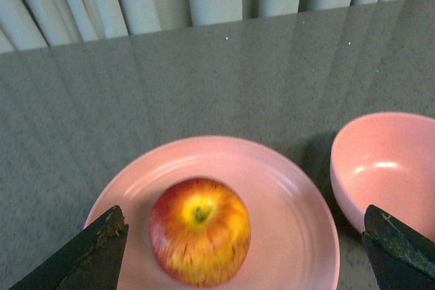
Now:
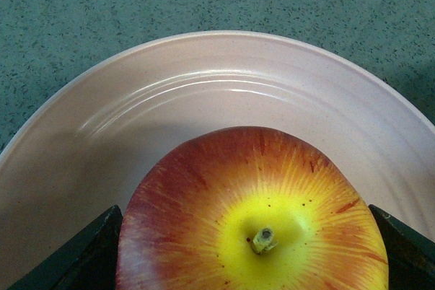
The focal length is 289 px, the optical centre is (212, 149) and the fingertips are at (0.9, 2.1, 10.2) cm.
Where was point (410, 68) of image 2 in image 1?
[304, 140]
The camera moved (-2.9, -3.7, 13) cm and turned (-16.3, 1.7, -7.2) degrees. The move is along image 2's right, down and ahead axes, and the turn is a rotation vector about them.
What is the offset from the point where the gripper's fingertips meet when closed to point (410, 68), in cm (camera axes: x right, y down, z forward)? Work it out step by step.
Match in image 1: (304, 140)
Lens distortion: small
Without the rotation = (304, 140) rotated by (16.3, -1.7, 7.2) degrees = (304, 67)
Disparity in x = 304 - 410 = -106 px
Pixels from centre = 304 - 212 = 92 px
Depth = (focal length * move right - pixels from centre * move ahead) / disparity = (289 * (-2.9) - 92 * 13) / (-106) = (-838.1 - 1196) / (-106) = -2034.1 / (-106) = 19.2 cm
Right of the camera = (x - centre x) * depth / focal length = (410 - 212) * 19.2 / 289 = 13.2 cm
Down from the camera = (y - centre y) * depth / focal length = (68 - 149) * 19.2 / 289 = -5.4 cm
From the fingertips = (right, down, depth) - fingertips = (13.2, -5.4, 19.2) - (0.9, 2.1, 10.2) = (12.3, -7.5, 9.0) cm
Would closing now pinch that exact spot? no
